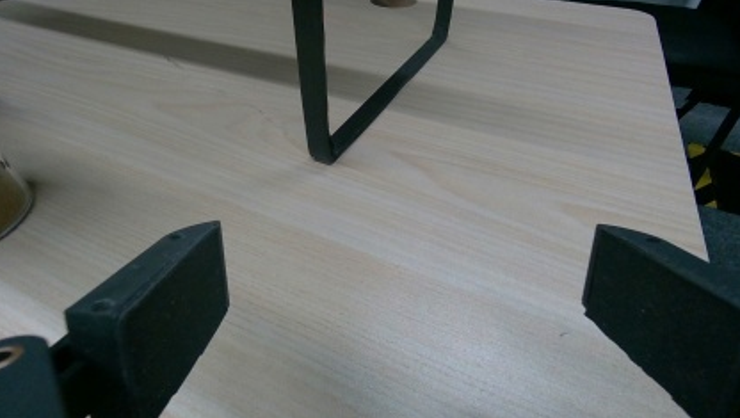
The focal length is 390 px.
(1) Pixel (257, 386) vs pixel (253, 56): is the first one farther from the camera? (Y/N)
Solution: N
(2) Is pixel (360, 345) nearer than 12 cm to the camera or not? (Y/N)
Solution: Y
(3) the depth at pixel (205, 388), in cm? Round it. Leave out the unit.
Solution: 8
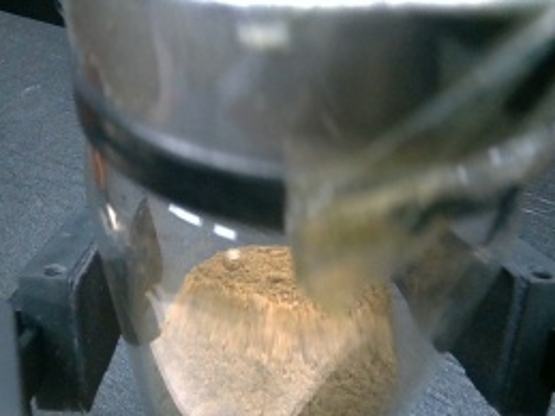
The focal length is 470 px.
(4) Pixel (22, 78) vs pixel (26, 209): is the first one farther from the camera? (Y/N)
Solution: Y
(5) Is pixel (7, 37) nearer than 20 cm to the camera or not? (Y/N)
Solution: N
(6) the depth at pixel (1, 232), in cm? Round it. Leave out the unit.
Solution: 24
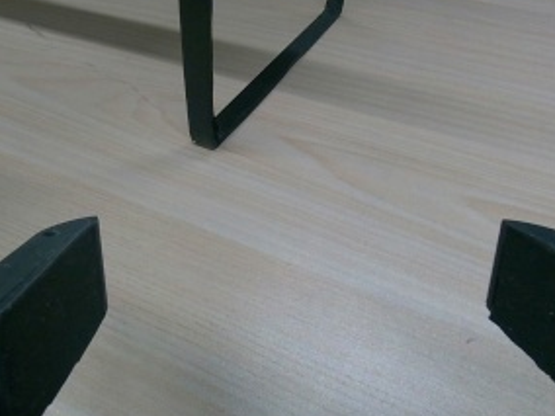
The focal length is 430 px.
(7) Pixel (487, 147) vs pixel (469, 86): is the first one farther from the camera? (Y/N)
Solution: N
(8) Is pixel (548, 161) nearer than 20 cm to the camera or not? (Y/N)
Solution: Y
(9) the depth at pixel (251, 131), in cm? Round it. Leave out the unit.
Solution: 14
